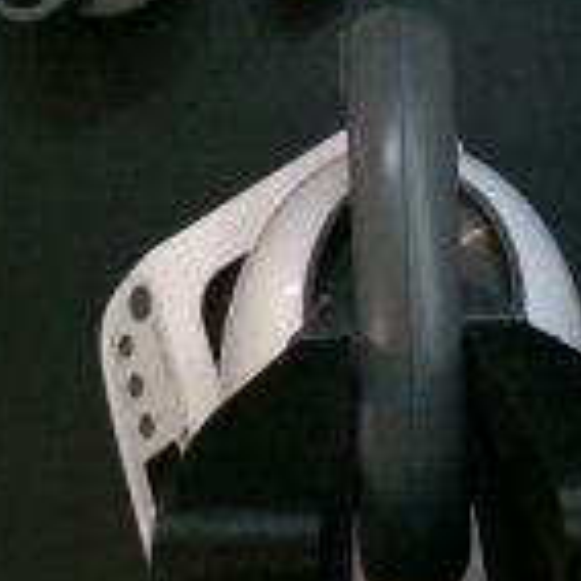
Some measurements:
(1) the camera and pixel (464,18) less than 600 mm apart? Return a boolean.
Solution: true
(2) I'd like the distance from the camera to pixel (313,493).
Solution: roughly 76 mm
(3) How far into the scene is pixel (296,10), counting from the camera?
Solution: roughly 295 mm
